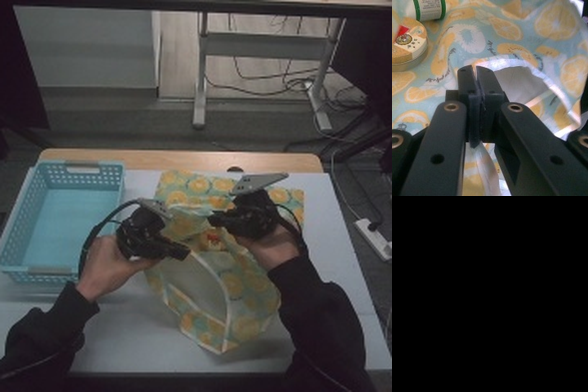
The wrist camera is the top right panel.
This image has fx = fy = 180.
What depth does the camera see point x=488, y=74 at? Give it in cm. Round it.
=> 11 centimetres
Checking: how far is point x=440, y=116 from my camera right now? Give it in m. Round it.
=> 0.07 metres
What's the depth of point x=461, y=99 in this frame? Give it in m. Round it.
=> 0.09 metres
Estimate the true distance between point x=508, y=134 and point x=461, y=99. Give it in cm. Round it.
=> 3 centimetres
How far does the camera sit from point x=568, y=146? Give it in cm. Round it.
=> 7 centimetres
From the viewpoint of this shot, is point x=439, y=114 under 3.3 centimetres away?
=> No
